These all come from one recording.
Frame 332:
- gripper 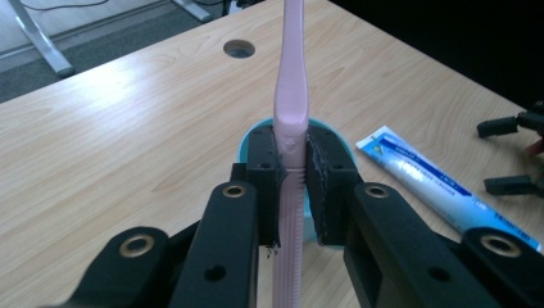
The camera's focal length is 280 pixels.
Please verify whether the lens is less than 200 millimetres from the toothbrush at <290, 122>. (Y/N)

Y.

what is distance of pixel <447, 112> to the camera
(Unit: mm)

About 400 millimetres.

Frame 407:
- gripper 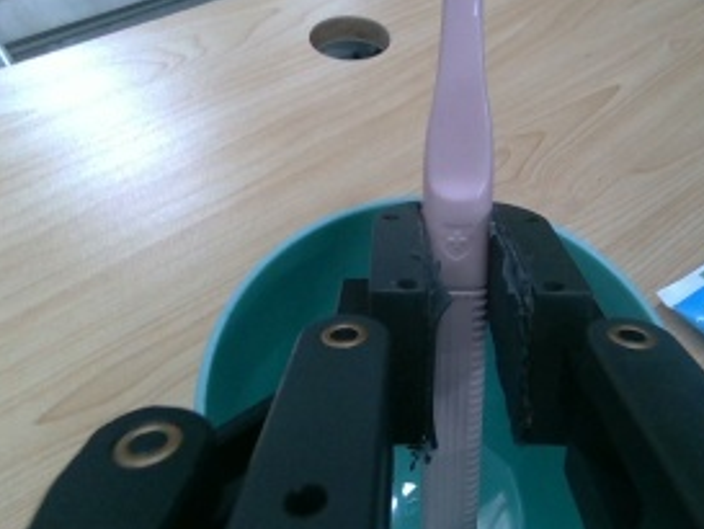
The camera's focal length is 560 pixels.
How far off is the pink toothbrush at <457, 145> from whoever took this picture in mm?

About 88 millimetres.

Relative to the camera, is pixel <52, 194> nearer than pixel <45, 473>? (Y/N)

N.

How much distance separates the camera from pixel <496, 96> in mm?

About 306 millimetres.

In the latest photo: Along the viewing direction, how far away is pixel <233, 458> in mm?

About 71 millimetres.

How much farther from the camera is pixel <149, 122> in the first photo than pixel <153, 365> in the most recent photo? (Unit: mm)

116 millimetres.

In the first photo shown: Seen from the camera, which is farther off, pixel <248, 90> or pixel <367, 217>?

Pixel <248, 90>.

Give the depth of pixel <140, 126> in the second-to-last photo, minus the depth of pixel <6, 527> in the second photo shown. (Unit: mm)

143 millimetres.

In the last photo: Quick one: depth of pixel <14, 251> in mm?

About 246 millimetres.

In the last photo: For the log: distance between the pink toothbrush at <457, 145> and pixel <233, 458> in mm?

About 56 millimetres.

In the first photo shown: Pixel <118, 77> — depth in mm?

About 365 millimetres.

